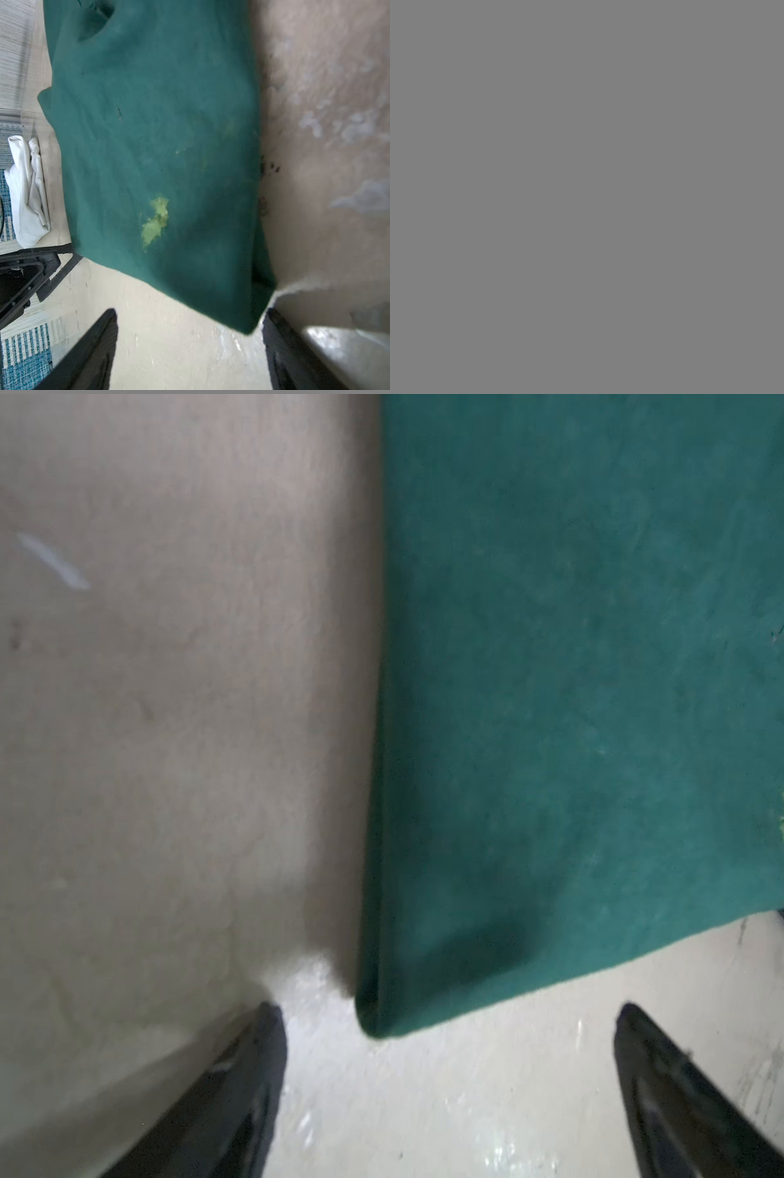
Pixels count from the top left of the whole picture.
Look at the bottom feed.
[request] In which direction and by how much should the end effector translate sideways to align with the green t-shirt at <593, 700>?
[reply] Right 3.7 cm
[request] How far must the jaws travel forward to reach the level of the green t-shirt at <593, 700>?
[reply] 4.3 cm
